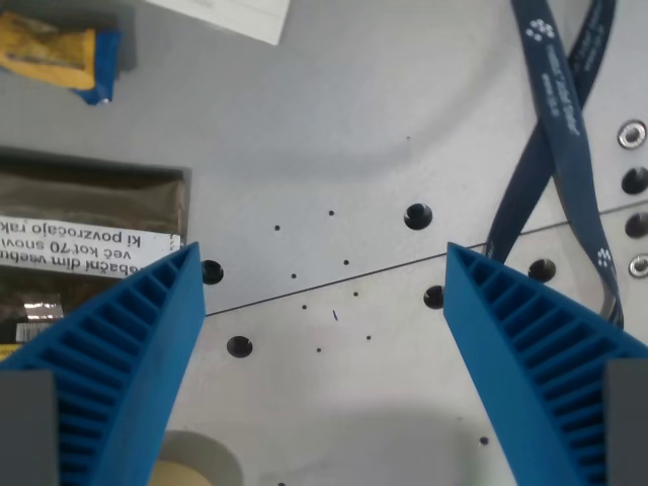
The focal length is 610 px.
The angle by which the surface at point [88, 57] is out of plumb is 62°.
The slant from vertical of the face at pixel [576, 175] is 82°.
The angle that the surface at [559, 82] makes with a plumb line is 72°.
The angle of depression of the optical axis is 66°.
